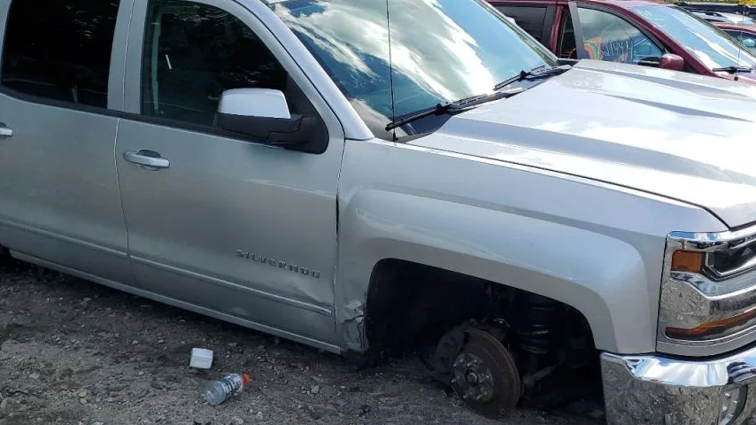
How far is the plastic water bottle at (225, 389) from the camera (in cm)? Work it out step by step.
Edge pixels: (204, 399), (250, 377)
Actual size ≈ 23.3 cm
Apparent size = √((250 − 204)² + (399 − 377)²) = 51 px
Focal length ≈ 1000 px
Depth = focal length × actual size ÷ apparent size = 1000 × 23.3 ÷ 51 = 456.9 cm
